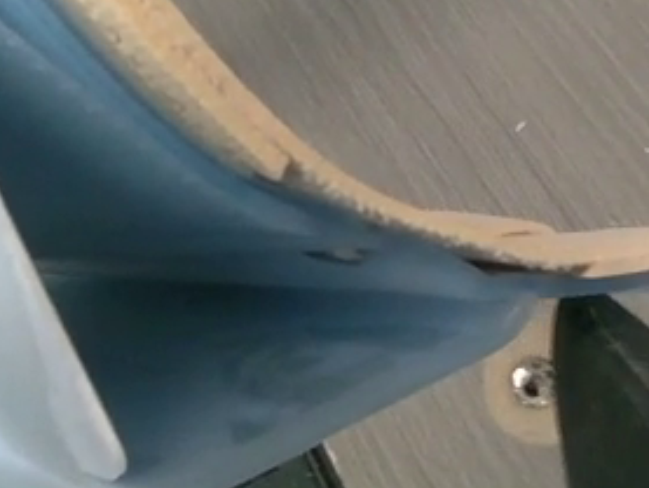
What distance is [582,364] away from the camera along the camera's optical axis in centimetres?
12.5

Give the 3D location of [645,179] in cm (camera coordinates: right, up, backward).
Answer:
(16.4, 3.3, -50.4)

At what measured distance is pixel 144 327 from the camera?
9.4cm

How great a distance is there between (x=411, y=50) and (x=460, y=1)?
0.042m

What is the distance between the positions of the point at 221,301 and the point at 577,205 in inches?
17.21

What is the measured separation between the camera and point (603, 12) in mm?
550

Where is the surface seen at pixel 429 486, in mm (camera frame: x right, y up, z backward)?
(50, -112, -476)

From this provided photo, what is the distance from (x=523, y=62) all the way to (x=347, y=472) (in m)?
0.239

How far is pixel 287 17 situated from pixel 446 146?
139 millimetres

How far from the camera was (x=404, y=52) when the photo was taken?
0.576 meters

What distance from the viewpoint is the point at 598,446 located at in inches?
4.56

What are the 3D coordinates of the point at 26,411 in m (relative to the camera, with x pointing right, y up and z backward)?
(-0.022, -0.012, -0.077)

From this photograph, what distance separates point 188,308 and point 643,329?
0.055m

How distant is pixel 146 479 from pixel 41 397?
11 mm

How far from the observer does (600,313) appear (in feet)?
0.404

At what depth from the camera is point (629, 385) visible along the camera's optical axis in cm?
10.1

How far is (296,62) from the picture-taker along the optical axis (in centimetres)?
59.5

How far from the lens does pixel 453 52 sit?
0.566 metres
